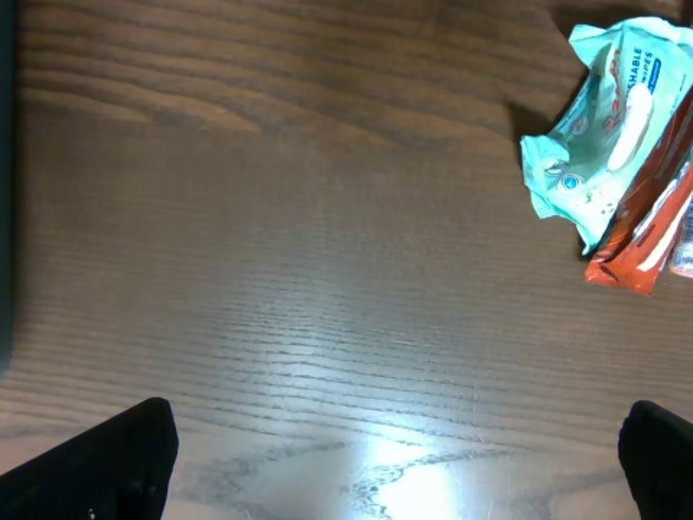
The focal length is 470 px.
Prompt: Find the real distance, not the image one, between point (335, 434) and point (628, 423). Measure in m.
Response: 0.225 meters

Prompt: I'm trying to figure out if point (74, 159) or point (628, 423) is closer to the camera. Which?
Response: point (628, 423)

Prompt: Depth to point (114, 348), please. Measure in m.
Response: 0.294 meters

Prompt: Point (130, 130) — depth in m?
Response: 0.277 meters

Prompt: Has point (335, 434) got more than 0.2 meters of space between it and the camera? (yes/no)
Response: yes

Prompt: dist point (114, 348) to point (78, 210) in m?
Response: 0.084 meters

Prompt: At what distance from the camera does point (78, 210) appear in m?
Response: 0.285 meters

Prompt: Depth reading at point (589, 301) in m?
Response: 0.271 meters

